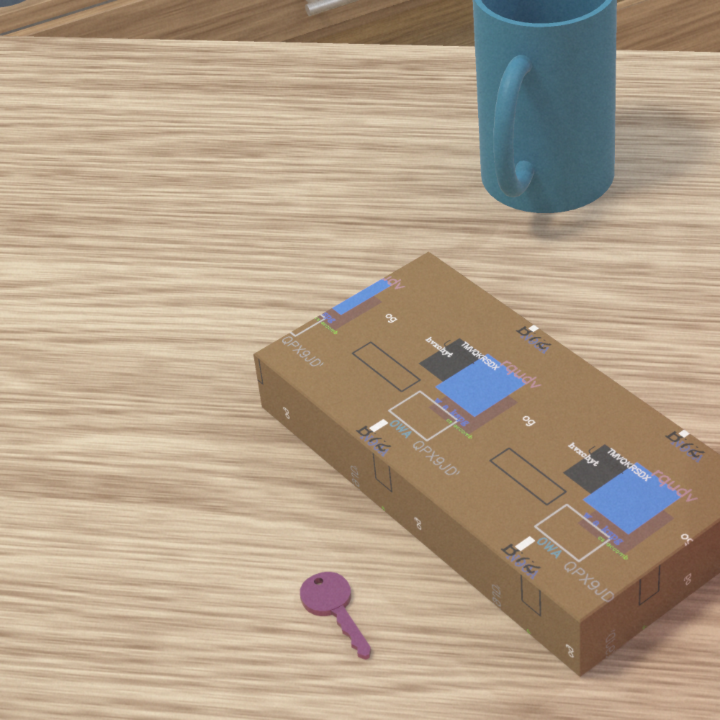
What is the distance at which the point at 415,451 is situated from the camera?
0.804 meters

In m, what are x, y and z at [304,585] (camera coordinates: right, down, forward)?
(-0.024, 0.097, 0.795)

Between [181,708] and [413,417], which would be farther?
[413,417]

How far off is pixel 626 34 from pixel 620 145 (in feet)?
2.588

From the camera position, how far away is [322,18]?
172.2cm

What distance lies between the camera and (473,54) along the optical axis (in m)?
1.093

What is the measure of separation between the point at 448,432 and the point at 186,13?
0.932 m

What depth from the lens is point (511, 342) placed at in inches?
33.48

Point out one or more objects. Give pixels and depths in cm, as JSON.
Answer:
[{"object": "mug", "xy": [546, 101], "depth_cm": 92.8}, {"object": "key", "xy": [334, 605], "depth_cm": 78.5}]

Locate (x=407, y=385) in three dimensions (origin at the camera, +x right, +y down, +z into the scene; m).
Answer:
(0.021, 0.012, 0.835)

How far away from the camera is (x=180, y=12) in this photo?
1.652 metres

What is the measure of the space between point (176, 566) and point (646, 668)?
0.687 ft

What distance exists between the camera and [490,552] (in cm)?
76.1

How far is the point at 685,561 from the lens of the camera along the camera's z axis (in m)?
0.759

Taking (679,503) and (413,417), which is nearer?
(679,503)

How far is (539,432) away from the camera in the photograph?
80.6 cm

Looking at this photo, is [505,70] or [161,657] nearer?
[161,657]

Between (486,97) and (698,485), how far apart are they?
0.267 meters
